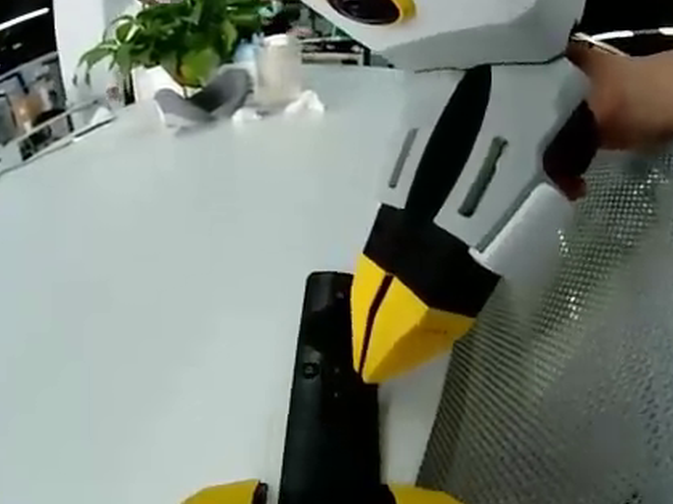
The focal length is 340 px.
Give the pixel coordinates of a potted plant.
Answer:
(183, 37)

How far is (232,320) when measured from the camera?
184 millimetres

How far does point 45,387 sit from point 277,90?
0.558 m

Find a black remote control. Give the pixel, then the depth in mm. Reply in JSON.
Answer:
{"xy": [322, 430], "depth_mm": 121}

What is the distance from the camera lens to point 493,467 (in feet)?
0.365

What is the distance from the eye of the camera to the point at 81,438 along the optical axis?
117 mm

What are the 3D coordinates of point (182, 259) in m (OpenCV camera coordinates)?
(-0.112, 0.002, 0.230)

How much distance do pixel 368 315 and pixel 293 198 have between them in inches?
7.94

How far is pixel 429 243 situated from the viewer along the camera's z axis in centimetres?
9.7

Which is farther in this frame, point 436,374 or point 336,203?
point 336,203

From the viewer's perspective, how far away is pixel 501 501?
0.097 metres

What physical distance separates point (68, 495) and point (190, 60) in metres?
0.636

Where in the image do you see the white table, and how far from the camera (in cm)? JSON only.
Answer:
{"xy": [87, 318], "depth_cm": 18.3}

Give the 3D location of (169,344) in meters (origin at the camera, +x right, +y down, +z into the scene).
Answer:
(-0.094, 0.049, 0.169)

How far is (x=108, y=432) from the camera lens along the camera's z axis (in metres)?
0.123

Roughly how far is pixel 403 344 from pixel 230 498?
7.4 centimetres

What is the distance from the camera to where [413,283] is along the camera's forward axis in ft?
0.327

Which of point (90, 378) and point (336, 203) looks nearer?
point (90, 378)

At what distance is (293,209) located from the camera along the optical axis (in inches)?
11.08

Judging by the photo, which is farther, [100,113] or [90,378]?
[100,113]
